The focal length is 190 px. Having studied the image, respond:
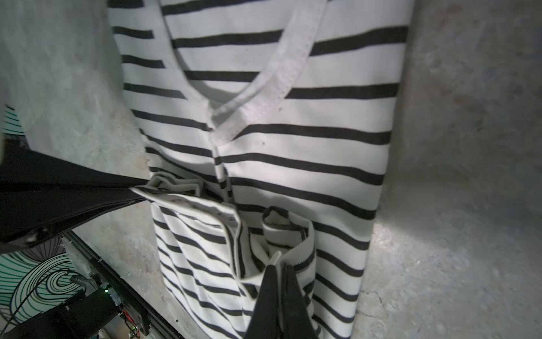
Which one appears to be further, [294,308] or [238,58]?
[238,58]

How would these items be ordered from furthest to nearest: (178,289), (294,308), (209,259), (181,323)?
(181,323) > (178,289) > (209,259) > (294,308)

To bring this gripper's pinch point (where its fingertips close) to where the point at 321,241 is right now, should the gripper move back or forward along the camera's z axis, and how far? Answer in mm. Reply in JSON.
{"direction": "forward", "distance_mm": 20}

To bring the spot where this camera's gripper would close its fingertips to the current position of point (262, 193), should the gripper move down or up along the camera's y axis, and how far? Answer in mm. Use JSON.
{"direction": "up", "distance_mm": 35}

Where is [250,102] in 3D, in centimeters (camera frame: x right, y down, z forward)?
(-1.3, -3.4, 10.6)

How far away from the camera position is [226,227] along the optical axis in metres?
0.13

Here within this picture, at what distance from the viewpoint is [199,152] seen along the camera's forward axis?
13.7 centimetres

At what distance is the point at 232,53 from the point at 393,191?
0.347 ft

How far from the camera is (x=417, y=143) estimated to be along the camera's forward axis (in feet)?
0.27

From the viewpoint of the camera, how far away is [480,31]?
64 mm

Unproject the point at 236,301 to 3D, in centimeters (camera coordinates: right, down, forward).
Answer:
(-3.3, 11.1, 17.0)

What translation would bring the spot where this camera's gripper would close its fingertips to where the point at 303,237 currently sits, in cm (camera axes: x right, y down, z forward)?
(1.7, -1.3, 1.7)

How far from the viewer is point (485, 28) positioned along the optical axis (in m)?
0.06

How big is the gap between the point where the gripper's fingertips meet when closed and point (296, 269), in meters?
0.01

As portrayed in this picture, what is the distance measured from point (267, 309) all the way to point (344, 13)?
109mm

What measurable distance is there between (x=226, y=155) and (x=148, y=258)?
0.23m

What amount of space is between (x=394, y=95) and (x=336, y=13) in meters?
0.04

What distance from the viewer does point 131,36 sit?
0.14 m

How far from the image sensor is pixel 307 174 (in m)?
0.10

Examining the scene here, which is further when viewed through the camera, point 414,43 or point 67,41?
point 67,41

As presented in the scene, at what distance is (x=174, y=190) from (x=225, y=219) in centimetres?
4.7

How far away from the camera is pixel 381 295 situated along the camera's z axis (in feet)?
0.36

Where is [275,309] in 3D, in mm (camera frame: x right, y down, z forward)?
(1, 47, 67)

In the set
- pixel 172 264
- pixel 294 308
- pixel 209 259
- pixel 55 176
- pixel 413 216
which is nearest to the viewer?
pixel 294 308

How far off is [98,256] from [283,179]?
1.609 feet

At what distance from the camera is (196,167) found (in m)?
0.14

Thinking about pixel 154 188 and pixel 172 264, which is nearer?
pixel 154 188
